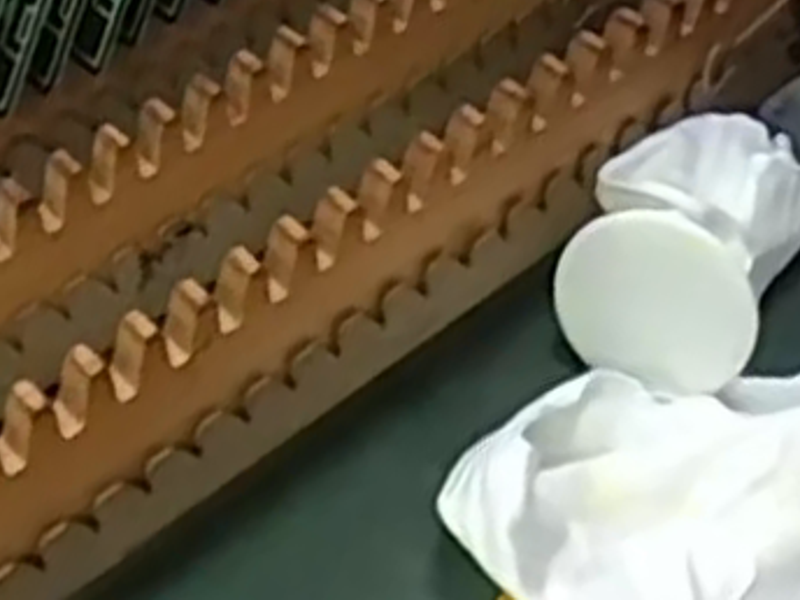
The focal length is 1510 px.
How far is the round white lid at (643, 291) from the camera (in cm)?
39.0
